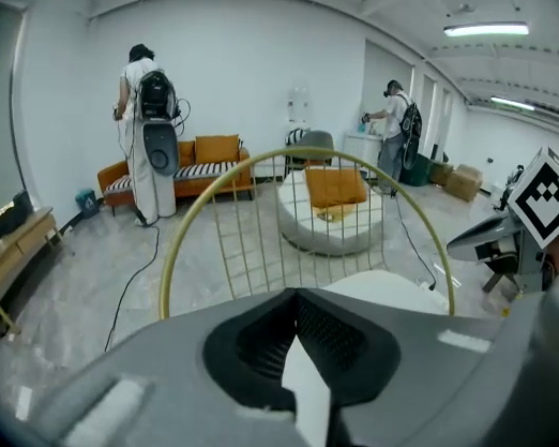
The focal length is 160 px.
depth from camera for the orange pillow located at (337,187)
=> Approximately 1.30 meters.
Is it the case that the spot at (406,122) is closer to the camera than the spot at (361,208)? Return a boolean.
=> False
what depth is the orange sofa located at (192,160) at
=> Approximately 1.72 meters.
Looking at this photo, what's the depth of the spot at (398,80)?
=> Approximately 1.83 meters.
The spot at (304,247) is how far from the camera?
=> Approximately 1.09 meters.
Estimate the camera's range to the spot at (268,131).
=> Approximately 1.93 meters.
